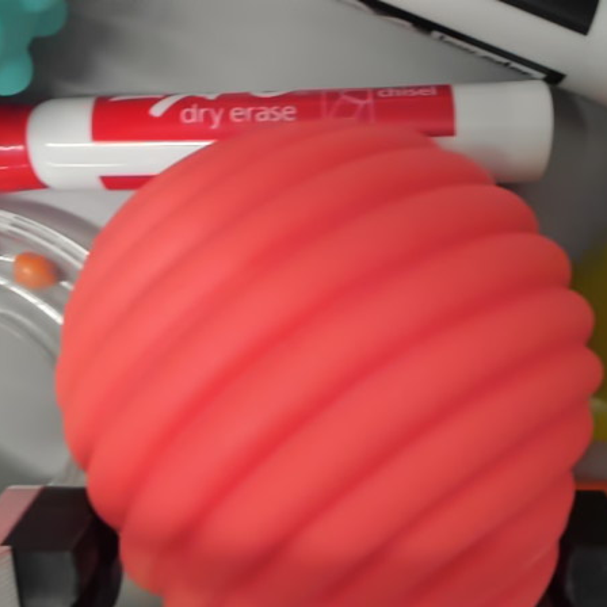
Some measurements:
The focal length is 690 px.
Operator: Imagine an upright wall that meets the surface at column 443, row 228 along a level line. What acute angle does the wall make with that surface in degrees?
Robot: 46°
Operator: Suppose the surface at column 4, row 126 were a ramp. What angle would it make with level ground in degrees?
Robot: 21°
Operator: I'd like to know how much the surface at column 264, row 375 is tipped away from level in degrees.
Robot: 39°
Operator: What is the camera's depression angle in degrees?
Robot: 77°
